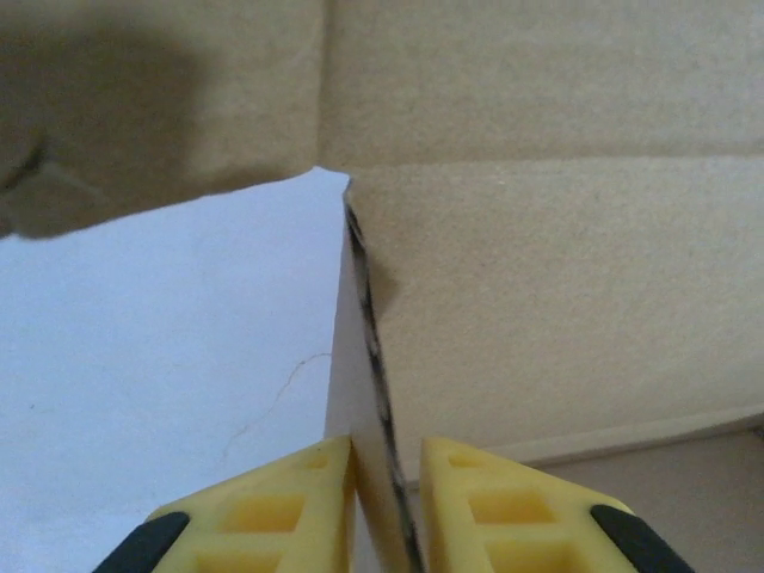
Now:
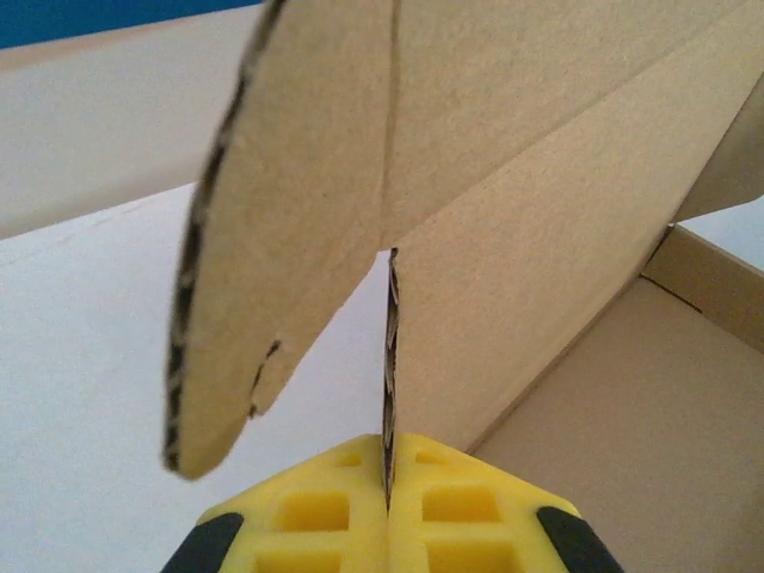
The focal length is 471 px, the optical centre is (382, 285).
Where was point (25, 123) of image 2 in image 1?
out of view
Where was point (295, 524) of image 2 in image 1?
on the gripper
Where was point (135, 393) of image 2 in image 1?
[205, 223]
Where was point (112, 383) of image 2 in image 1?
[189, 209]
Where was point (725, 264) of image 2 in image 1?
out of view
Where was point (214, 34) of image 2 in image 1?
out of view
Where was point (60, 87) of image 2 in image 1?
out of view
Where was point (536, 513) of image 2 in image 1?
on the gripper
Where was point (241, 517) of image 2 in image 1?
on the gripper
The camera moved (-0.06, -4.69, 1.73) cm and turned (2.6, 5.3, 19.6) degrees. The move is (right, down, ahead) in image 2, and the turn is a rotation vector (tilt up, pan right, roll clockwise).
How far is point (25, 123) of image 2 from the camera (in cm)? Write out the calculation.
Same point in image 1: out of view, so can't triangulate
Estimated depth ≈ 32.6 cm
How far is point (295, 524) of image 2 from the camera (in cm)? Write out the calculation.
Same point in image 1: it moves with the camera, so can't triangulate
Estimated depth ≈ 6.8 cm
